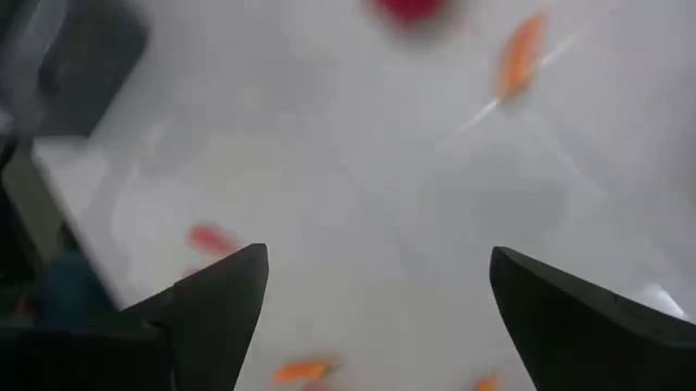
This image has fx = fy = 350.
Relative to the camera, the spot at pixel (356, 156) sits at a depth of 0.30 m.
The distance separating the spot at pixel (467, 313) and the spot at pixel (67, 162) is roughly 0.50 m.
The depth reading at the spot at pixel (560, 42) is 0.24 m.
